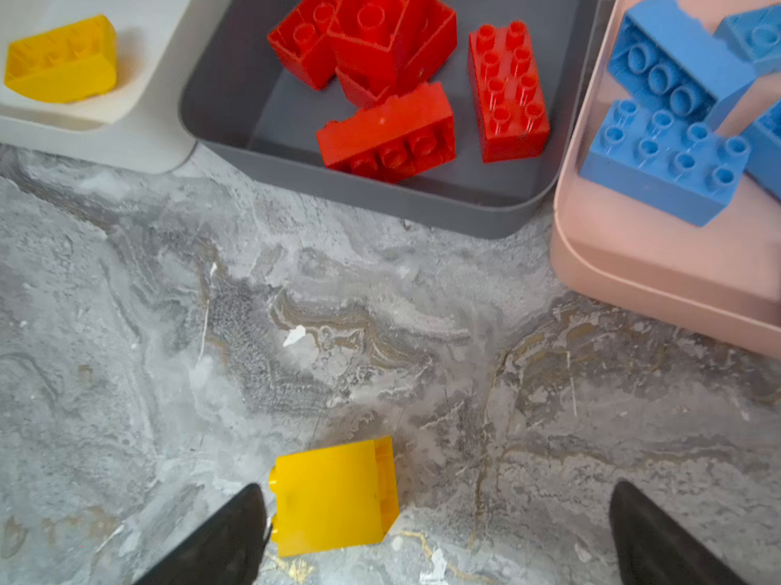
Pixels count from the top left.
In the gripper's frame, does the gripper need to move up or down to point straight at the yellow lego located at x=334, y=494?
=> Down.
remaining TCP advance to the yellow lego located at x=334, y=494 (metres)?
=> 0.022 m.
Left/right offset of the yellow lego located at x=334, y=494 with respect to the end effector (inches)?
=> 1.4 in to the left.
